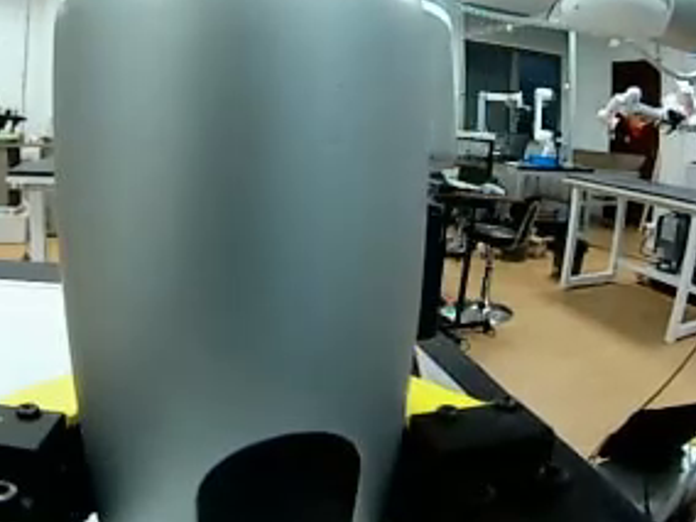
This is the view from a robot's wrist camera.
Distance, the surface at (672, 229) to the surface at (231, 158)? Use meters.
4.046 m.
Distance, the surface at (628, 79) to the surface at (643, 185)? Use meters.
3.227 m.
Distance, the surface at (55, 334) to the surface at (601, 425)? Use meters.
1.888 m.
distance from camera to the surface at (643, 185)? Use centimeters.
311.4 cm.
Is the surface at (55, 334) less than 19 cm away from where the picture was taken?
No.
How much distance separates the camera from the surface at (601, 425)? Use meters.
1.745 m.
